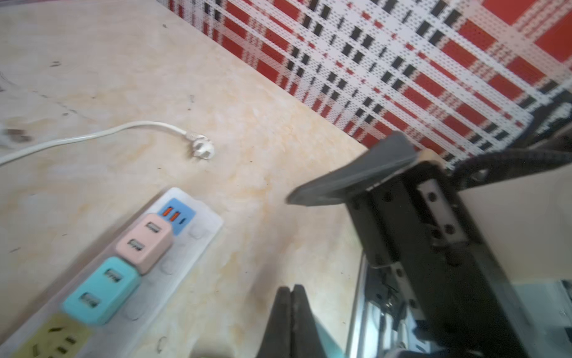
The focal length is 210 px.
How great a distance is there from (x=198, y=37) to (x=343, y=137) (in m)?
0.417

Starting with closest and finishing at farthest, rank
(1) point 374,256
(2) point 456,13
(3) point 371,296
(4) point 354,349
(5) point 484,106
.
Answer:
(1) point 374,256 → (4) point 354,349 → (3) point 371,296 → (2) point 456,13 → (5) point 484,106

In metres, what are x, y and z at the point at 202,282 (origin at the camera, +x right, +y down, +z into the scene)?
(-0.099, 0.115, 0.250)

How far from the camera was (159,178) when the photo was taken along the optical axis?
296 millimetres

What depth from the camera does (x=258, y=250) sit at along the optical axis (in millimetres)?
295

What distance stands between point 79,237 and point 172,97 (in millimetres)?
248

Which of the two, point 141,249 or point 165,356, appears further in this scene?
point 165,356

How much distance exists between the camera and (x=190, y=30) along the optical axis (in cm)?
51.0

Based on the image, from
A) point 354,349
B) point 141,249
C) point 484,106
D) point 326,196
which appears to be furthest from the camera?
point 484,106

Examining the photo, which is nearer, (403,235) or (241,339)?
(403,235)

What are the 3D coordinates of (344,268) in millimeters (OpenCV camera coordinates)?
(94, 132, 331)

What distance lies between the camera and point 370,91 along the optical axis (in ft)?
1.705

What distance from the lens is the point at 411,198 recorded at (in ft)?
0.452

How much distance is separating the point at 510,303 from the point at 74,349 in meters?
0.295

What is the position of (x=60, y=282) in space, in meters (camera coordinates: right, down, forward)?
(-0.219, 0.094, 0.208)

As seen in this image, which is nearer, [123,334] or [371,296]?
[123,334]

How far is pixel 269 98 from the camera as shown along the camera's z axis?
48.8 centimetres

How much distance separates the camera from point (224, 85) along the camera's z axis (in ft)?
1.482

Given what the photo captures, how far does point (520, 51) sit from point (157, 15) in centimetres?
75.1

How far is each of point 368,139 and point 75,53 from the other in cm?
64.2

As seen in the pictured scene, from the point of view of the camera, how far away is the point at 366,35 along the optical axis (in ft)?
1.486

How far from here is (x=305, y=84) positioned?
1.884ft

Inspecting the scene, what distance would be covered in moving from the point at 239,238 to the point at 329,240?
149mm
